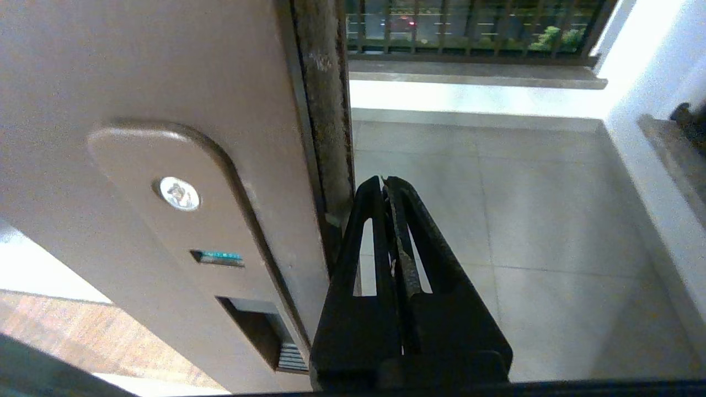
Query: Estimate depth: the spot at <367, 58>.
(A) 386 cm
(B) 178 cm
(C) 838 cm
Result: B
